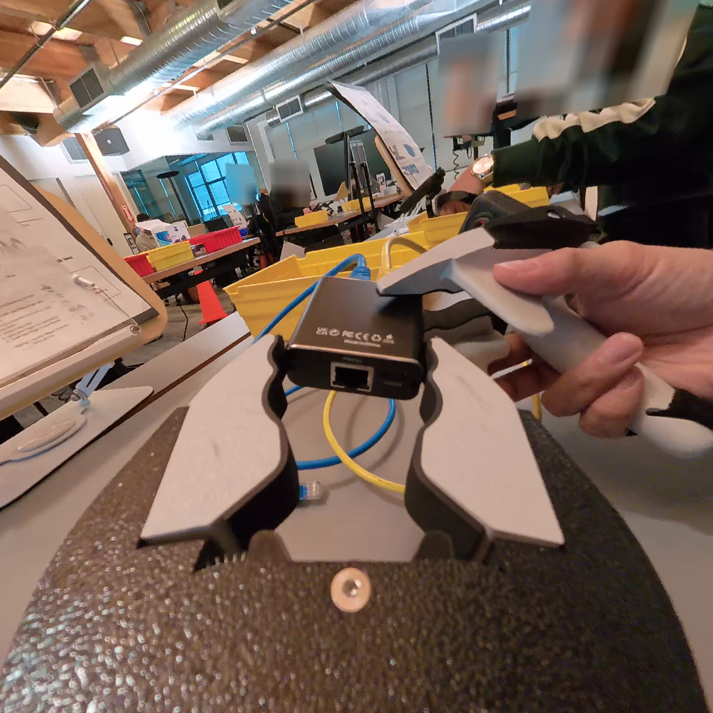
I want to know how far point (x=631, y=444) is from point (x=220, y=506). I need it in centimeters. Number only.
26.5
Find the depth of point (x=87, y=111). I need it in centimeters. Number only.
437.4
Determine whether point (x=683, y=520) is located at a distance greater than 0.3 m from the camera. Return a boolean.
False
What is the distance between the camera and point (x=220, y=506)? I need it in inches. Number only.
2.5
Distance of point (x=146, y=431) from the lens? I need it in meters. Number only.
0.384
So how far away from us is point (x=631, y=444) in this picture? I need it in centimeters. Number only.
21.8
